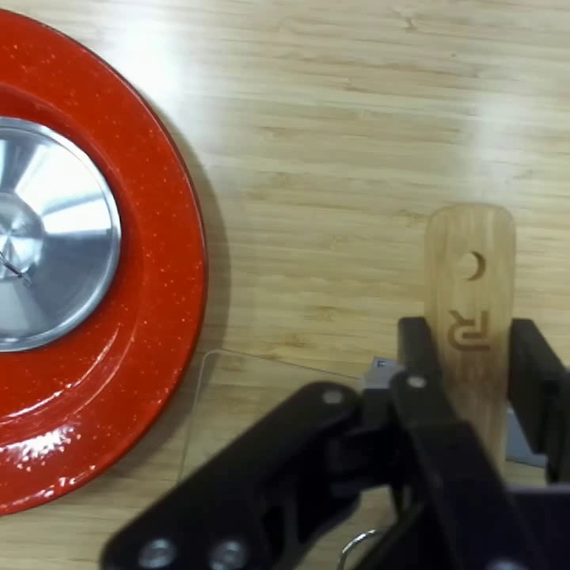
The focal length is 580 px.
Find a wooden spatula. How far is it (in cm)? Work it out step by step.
Location: (470, 237)
Endpoints: (431, 332), (508, 335)
Apparent size = sqrt((508 - 431)^2 + (335 - 332)^2) = 77 px
Real size: about 2.2 cm
Depth = focal length * real size / apparent size = 580 * 2.2 / 77 = 16.6 cm
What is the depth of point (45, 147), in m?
0.30
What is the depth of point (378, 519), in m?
0.33
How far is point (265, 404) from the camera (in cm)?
31.7
